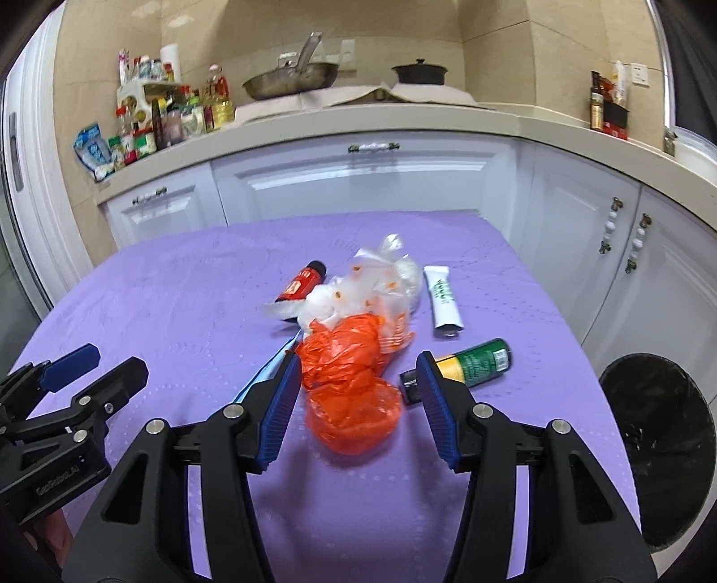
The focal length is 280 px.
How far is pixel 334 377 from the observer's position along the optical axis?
0.129 meters

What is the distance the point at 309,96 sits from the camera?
0.590 m

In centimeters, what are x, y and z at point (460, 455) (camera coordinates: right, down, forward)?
(2.7, 4.5, 6.2)

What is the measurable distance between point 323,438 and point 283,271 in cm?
21.1

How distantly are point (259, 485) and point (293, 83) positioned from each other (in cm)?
85.0

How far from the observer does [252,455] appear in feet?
0.196

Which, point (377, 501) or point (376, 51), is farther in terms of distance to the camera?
point (376, 51)

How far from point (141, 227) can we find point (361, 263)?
0.759 m

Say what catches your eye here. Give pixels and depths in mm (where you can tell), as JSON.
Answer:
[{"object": "red bottle", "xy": [303, 283], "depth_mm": 236}, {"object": "white tube", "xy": [442, 301], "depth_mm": 203}, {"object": "crumpled orange plastic bag", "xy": [350, 381], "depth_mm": 128}, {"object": "purple tablecloth", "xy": [179, 292], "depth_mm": 278}, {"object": "black trash bin", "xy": [659, 449]}, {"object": "blue packet", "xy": [265, 372]}]

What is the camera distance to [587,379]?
14.4 centimetres

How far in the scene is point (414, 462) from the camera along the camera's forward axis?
0.125m

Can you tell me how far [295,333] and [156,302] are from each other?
20.0cm

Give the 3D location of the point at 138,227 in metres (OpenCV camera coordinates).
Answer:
(-0.626, -0.178, 0.579)

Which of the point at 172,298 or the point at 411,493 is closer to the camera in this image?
the point at 411,493

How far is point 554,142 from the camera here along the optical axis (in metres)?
0.443

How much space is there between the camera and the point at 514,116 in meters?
0.524

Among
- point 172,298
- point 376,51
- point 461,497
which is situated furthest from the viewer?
point 376,51

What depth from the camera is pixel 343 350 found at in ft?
0.458
